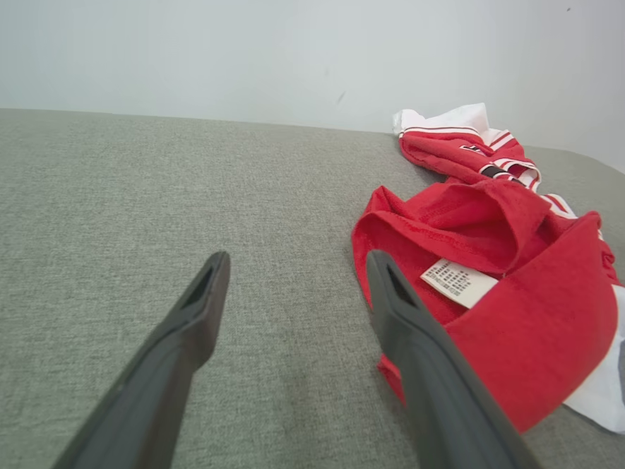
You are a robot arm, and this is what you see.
<question>camera to pixel (x=622, y=81) distance pls
Use m.</question>
<answer>approximately 0.704 m</answer>
<question>which is nearer, pixel (x=353, y=418) or pixel (x=401, y=285)</question>
<answer>pixel (x=401, y=285)</answer>
<question>Depth to pixel (x=22, y=133), please. Use m.</question>
<answer>approximately 0.268 m</answer>
<question>What's the distance from my viewpoint to pixel (x=539, y=283)? Use m.</question>
<answer>approximately 0.179 m</answer>
<question>distance camera pixel (x=571, y=121)
Use m.</question>
<answer>approximately 0.736 m</answer>
<question>What's the range from the camera to pixel (x=51, y=318)? Use m.</question>
<answer>approximately 0.144 m</answer>
<question>Next, the distance between pixel (x=622, y=81) and pixel (x=571, y=121). Use m.</question>
<answer>approximately 0.115 m</answer>
